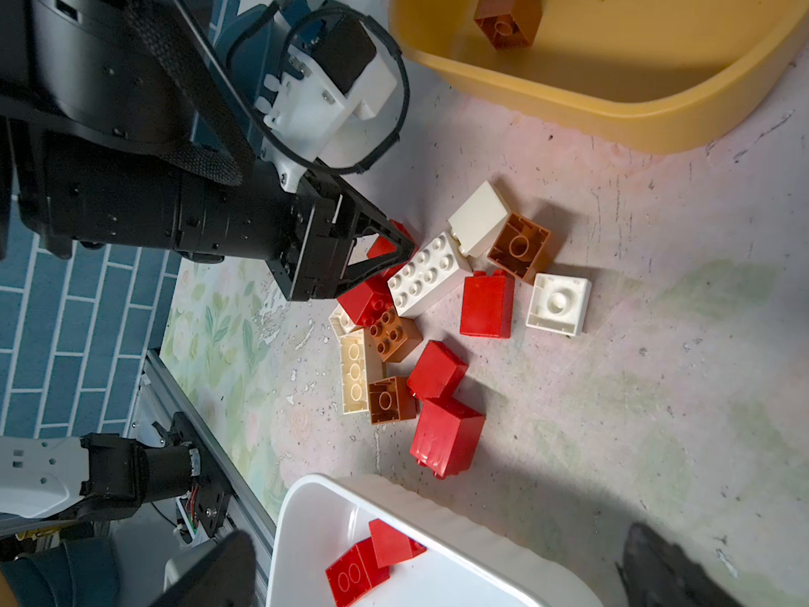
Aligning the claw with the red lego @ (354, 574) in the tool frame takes 0.058 m to the left and 0.205 m down.
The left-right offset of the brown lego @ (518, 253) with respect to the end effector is 0.058 m to the right.
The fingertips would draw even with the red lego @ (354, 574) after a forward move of 0.119 m.
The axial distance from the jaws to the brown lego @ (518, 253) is 0.177 m.
